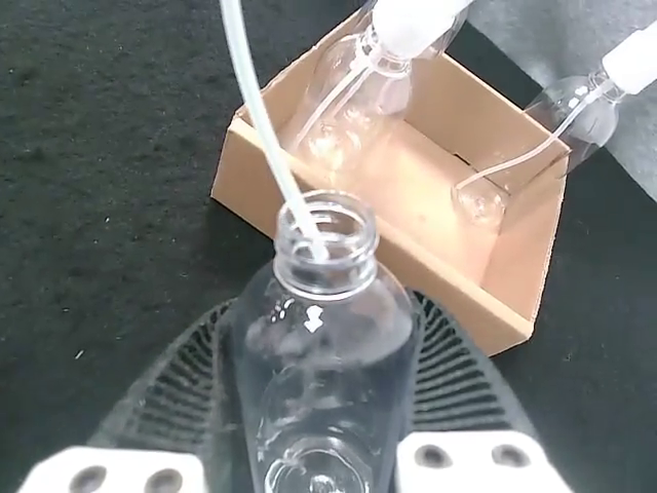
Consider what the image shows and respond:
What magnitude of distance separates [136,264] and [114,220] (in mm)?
23

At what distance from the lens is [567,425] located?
240 mm

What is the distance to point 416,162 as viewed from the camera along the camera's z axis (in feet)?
0.981

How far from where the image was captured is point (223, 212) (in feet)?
0.749

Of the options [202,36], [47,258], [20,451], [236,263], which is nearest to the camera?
[20,451]

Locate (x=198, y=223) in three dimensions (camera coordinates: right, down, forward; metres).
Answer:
(-0.059, -0.008, 0.220)

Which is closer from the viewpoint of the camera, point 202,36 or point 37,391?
point 37,391

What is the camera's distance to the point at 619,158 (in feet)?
1.330

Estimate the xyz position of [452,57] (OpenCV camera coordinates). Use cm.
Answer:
(10.8, -15.3, 39.1)

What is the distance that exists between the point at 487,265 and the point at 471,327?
0.077 m

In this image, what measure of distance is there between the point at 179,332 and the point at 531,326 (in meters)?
0.147

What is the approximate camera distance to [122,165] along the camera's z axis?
0.724ft

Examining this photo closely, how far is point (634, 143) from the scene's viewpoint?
0.397m

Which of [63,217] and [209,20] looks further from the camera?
[209,20]

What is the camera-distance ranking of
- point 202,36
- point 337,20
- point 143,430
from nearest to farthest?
point 143,430 → point 202,36 → point 337,20

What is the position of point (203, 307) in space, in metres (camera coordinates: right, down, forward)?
(-0.051, 0.028, 0.199)

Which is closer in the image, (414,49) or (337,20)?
(414,49)

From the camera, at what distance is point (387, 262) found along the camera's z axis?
0.206m

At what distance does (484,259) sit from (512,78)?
214 millimetres

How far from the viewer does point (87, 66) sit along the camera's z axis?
243 mm

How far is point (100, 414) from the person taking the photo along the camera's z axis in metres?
0.166

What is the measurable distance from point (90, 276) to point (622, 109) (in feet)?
1.380

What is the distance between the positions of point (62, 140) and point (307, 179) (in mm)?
118
